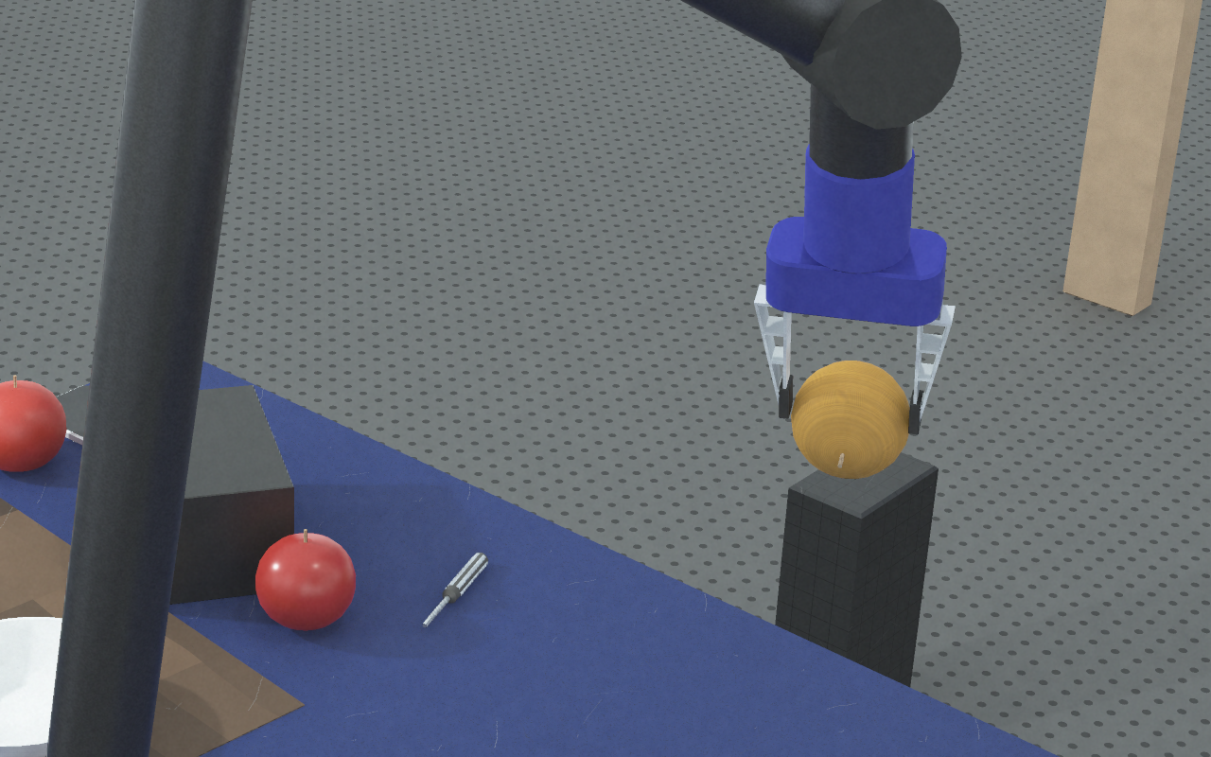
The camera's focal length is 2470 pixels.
Give me the depth of the screwdriver at (x=460, y=583). (in meters) Number only. 1.87
How much is the distance from the screwdriver at (x=460, y=583) to the spot at pixel (x=1160, y=556)? (in meters) Number only. 1.85
how far away is the spot at pixel (x=806, y=296) from the spot at pixel (x=989, y=349)
(in meters) Number only. 2.75
Which is more close to camera, the spot at pixel (x=319, y=324) or the spot at pixel (x=133, y=52)? spot at pixel (x=133, y=52)
